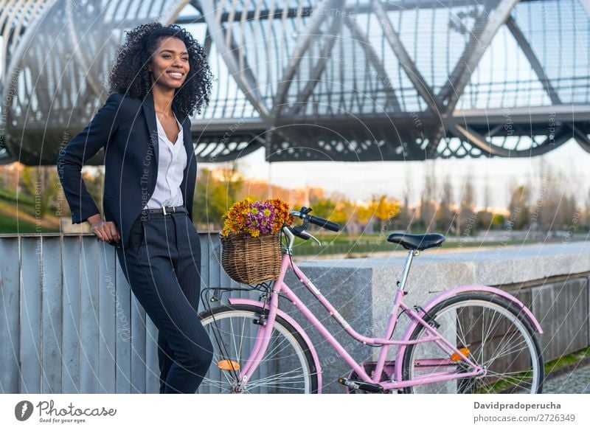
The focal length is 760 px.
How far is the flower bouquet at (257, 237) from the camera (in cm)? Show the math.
Edge pixels: (250, 199), (250, 285)
Physical span: about 28.8 cm
Span in pixels = 285 - 199 = 86 px
Distance = focal length * physical span / span in pixels = 760 * 28.8 / 86 = 254.5 cm
